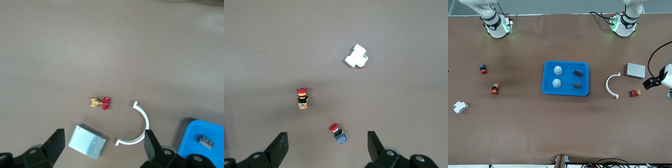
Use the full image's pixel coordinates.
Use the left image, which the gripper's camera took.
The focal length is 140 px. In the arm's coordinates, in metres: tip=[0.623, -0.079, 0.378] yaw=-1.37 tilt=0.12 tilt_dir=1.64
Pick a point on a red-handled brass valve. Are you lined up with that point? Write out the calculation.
Red-handled brass valve: pixel (100, 103)
Spot straight below the gripper: (122, 94)
Error right in the picture ≈ -0.084 m
Error up in the picture ≈ -0.031 m
Picture right, in the arm's axes = (cos(yaw), sin(yaw)) = (cos(-1.37), sin(-1.37)) = (0.199, -0.980)
Picture up, in the arm's axes = (-sin(yaw), cos(yaw)) = (0.980, 0.199)
Move = error right * picture right + error up * picture up = -0.084 * (0.199, -0.980) + (-0.031) * (0.980, 0.199) = (-0.047, 0.076) m
Target = tip + move = (0.623, -0.079) + (-0.047, 0.076) = (0.576, -0.003) m
Length of the move = sqrt((-0.047)^2 + 0.076^2) = 0.089 m
Lined up (within 0.02 m)? 0.089 >= 0.02, so no
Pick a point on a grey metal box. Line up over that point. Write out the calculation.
Grey metal box: pixel (86, 141)
Spot straight below the gripper: (122, 94)
Error right in the picture ≈ -0.144 m
Error up in the picture ≈ -0.187 m
Picture right, in the arm's axes = (cos(yaw), sin(yaw)) = (cos(-1.37), sin(-1.37)) = (0.199, -0.980)
Picture up, in the arm's axes = (-sin(yaw), cos(yaw)) = (0.980, 0.199)
Move = error right * picture right + error up * picture up = -0.144 * (0.199, -0.980) + (-0.187) * (0.980, 0.199) = (-0.212, 0.104) m
Target = tip + move = (0.623, -0.079) + (-0.212, 0.104) = (0.411, 0.025) m
Length of the move = sqrt((-0.212)^2 + 0.104^2) = 0.236 m
Lined up before moving (within 0.02 m)? 0.236 >= 0.02, so no
